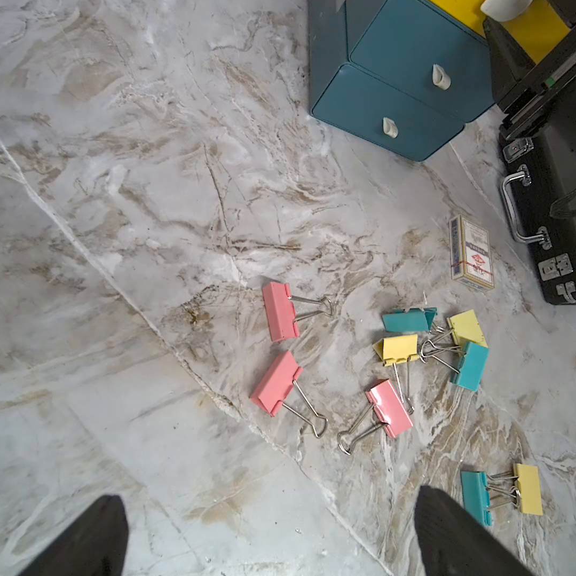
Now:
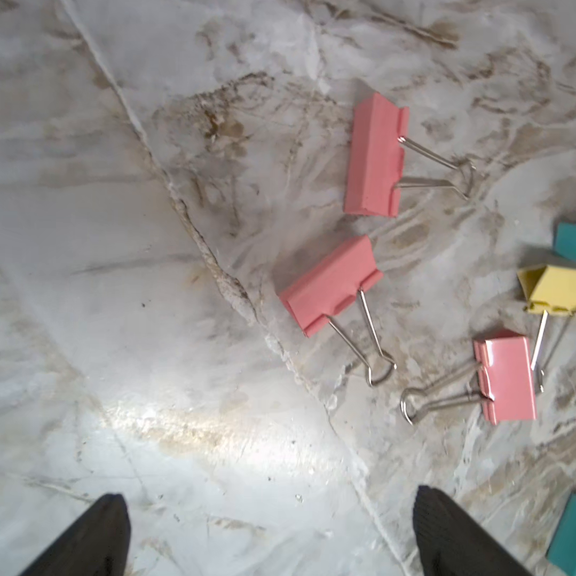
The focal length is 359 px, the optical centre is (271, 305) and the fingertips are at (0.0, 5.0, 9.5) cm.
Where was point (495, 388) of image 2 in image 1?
[386, 416]
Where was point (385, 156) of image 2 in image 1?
[284, 307]
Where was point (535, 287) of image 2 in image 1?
[383, 351]
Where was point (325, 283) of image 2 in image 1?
[274, 383]
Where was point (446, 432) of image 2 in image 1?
[371, 454]
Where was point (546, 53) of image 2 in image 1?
[343, 240]
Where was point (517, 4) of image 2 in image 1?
[322, 223]
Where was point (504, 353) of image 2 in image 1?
[382, 392]
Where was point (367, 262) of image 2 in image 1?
[292, 364]
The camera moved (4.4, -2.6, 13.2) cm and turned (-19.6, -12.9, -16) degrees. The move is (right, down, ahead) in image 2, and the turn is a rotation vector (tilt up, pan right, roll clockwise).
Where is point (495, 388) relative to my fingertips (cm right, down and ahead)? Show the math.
Same point in image 1: (386, 416)
Lens distortion: small, but non-square pixels can throw off triangulation
Depth ≈ 21.8 cm
Right of the camera ≈ 13.6 cm
Down from the camera ≈ 4.7 cm
From the fingertips = (right, down, depth) - fingertips = (13.6, 4.7, 21.8) - (0.0, 5.0, 9.5) = (13.6, -0.3, 12.3) cm
Would the fingertips close on that exact spot? no
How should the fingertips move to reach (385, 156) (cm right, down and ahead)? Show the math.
Same point in image 1: (284, 307)
Lens distortion: small, but non-square pixels can throw off triangulation
Depth ≈ 17.8 cm
Right of the camera ≈ 5.7 cm
Down from the camera ≈ -7.0 cm
From the fingertips = (right, down, depth) - fingertips = (5.7, -7.0, 17.8) - (0.0, 5.0, 9.5) = (5.7, -12.0, 8.3) cm
Would the fingertips close on that exact spot? no
